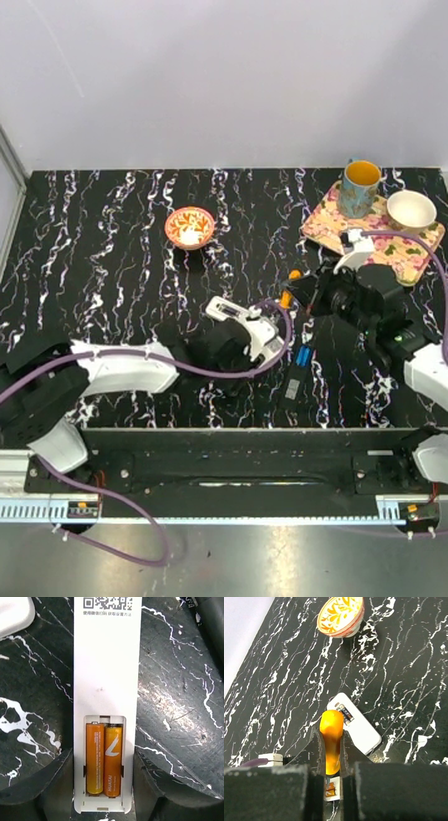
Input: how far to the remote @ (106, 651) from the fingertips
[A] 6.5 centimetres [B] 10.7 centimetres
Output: A
